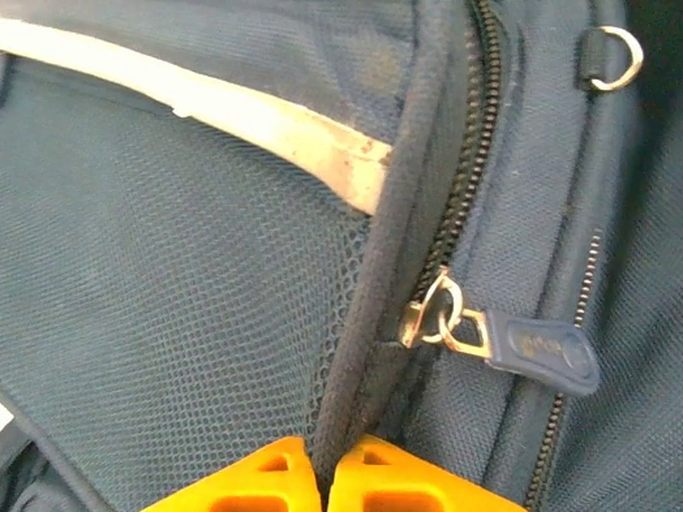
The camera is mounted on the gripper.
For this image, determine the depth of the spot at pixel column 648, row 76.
11.4 cm

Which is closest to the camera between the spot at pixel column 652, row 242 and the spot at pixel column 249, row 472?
the spot at pixel column 249, row 472

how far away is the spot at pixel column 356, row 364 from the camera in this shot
7.9 cm

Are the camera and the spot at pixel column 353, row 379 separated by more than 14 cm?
nope

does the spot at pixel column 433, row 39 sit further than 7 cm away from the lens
yep

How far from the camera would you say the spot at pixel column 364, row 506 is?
6.8 cm

